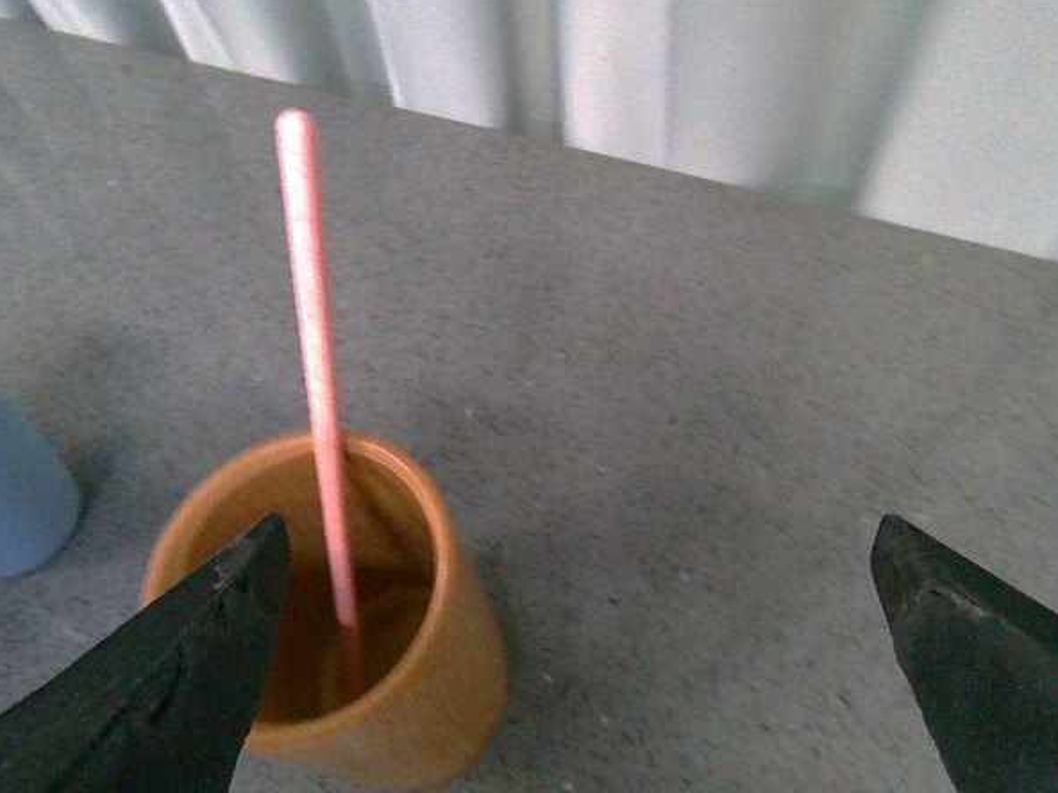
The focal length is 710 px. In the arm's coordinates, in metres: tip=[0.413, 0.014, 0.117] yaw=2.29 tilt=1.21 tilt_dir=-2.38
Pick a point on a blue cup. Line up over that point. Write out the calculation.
Blue cup: at (4, 488)
Where the gripper would land: (580, 787)
Gap right in the picture ≈ -0.228 m
Gap up in the picture ≈ 0.098 m
Picture right, in the arm's axes = (cos(yaw), sin(yaw)) = (cos(2.29), sin(2.29)) = (-0.659, 0.752)
Picture up, in the arm's axes = (-sin(yaw), cos(yaw)) = (-0.752, -0.659)
Move = gap right × picture right + gap up × picture up = -0.228 × (-0.659, 0.752) + 0.098 × (-0.752, -0.659) = (0.077, -0.236) m
New position = tip + move = (0.413, 0.014) + (0.077, -0.236) = (0.490, -0.222) m
Distance to move = √(0.077² + (-0.236)²) = 0.248 m
Already lined up (within 0.02 m)? 0.248 ≥ 0.02, so no
